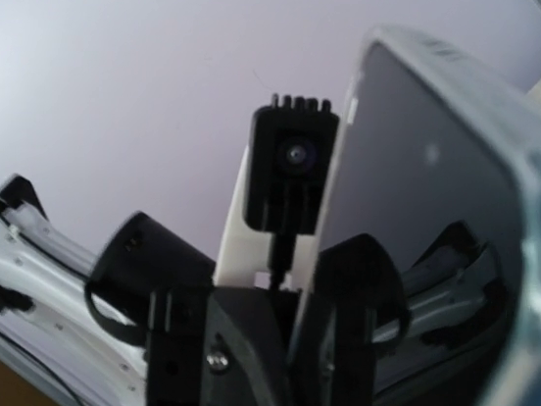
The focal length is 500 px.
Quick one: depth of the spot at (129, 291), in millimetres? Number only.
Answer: 267
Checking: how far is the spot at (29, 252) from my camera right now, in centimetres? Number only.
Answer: 35.9
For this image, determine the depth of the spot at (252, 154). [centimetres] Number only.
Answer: 19.1
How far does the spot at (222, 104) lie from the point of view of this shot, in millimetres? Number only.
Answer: 712
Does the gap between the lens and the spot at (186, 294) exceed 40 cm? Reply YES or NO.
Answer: NO.
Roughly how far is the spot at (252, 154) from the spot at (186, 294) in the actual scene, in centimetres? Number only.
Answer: 6.0
